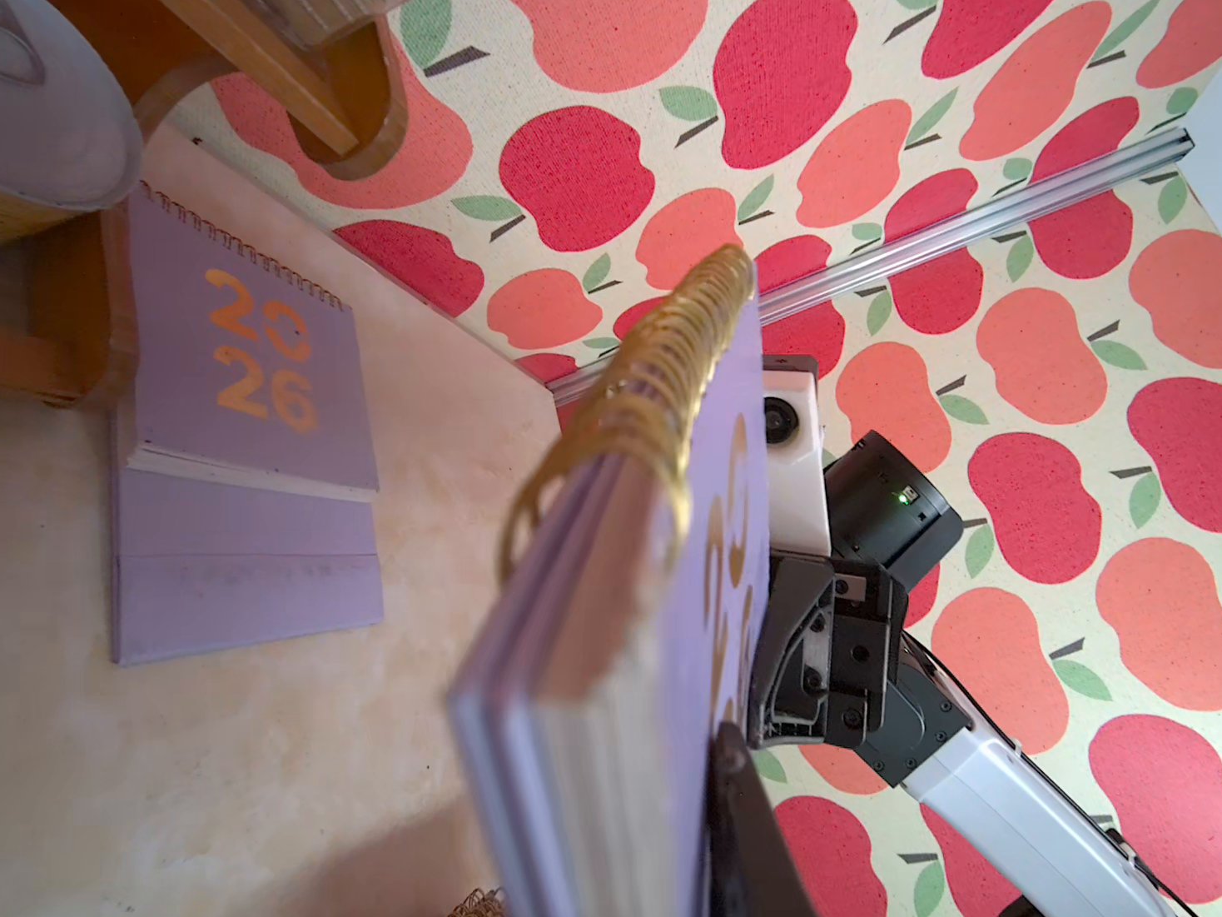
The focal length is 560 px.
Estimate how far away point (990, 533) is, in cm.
74.4
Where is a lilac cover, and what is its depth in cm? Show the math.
Position in the image: (240, 565)
Edge pixels: (115, 566), (379, 567)
Size in the image = √((379 − 115)² + (567 − 566)²) = 264 px
Actual size ≈ 14.3 cm
Depth = focal length × actual size ÷ size in the image = 560 × 14.3 ÷ 264 = 30.3 cm
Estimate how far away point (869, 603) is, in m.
0.225
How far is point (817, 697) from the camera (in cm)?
20.5
